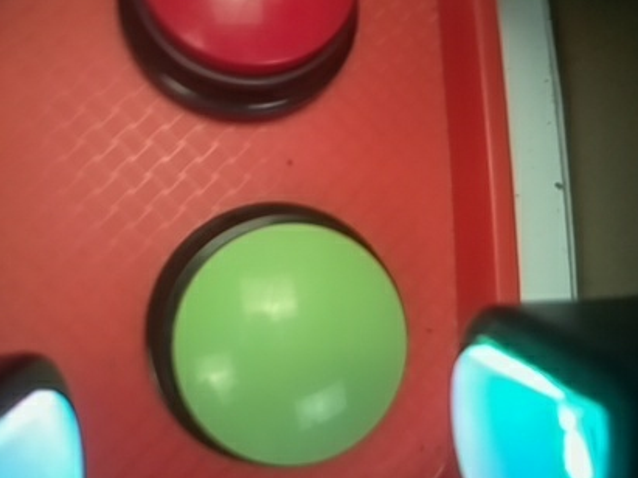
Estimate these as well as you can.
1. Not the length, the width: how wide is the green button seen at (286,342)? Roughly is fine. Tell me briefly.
About 70mm, judging by the image.
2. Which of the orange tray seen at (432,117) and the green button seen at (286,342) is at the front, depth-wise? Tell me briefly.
That's the green button.
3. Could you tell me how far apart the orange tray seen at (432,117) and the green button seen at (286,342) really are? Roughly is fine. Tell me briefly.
Roughly 107mm.
